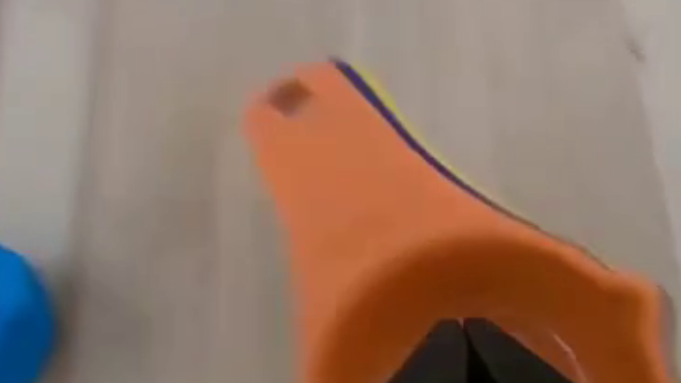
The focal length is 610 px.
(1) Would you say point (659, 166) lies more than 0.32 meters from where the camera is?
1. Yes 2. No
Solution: 2. No
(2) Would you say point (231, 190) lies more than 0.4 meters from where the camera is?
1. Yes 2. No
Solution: 2. No
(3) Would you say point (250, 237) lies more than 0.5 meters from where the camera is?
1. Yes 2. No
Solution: 2. No
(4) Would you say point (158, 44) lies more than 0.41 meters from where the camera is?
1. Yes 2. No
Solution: 2. No
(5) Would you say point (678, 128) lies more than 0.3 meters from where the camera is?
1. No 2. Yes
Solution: 1. No
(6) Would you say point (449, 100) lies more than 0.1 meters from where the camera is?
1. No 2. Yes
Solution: 2. Yes
